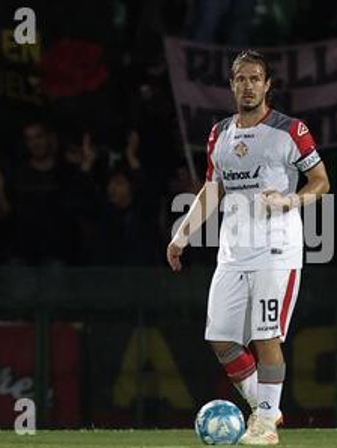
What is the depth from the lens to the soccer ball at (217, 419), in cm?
1129.7
